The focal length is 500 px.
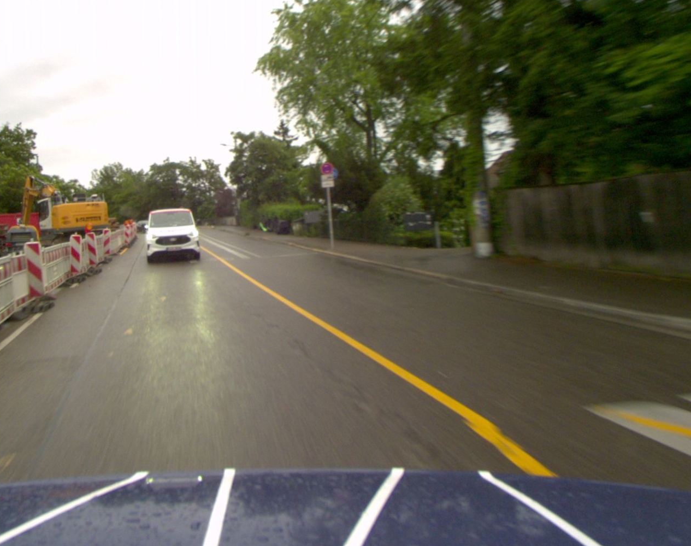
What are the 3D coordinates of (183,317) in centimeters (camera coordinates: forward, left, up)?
(823, 281, -77)

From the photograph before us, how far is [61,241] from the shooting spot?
80.4 feet

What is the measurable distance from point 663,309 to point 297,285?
6.31 m

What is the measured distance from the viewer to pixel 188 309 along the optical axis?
888 centimetres

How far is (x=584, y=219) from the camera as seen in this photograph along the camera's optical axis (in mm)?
10759

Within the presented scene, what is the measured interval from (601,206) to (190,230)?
40.4ft

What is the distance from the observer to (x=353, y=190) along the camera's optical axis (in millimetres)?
20977

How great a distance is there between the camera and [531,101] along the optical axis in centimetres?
982

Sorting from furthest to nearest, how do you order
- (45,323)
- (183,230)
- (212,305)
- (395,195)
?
(395,195), (183,230), (212,305), (45,323)

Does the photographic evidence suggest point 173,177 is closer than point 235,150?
No

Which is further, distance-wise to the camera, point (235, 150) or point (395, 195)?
point (235, 150)

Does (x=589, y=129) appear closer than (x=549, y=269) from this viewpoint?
Yes

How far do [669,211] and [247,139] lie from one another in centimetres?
3442

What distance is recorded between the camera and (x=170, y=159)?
218ft

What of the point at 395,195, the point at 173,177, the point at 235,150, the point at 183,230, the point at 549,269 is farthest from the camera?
the point at 173,177

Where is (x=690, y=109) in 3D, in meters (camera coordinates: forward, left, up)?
(8.48, -4.87, 2.46)

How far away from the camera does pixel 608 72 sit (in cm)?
807

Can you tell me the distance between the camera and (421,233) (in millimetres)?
19394

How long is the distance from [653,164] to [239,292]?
7.61 metres

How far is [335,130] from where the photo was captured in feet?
95.4

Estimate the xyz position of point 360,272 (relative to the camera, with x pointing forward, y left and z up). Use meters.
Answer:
(13.26, -0.22, 0.04)

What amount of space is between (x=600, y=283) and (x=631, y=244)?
33.4 inches

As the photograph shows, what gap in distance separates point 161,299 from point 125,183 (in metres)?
70.0
